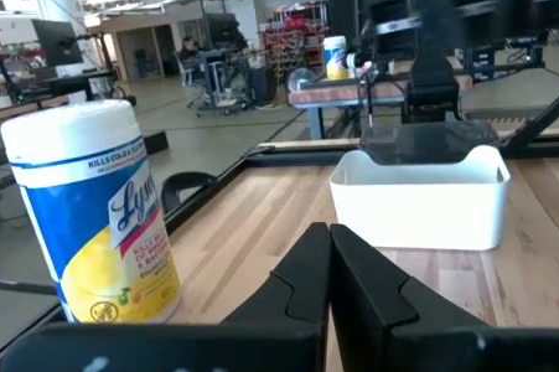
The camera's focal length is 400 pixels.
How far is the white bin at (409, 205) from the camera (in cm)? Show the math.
Actual size ≈ 17.6 cm
Edge pixels: (334, 197), (506, 197)
Apparent size = 506 - 334 = 172 px
Depth = focal length * actual size / apparent size = 400 * 17.6 / 172 = 40.9 cm
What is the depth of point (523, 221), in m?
0.48
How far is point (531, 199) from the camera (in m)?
0.54
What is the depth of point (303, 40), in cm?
478.0
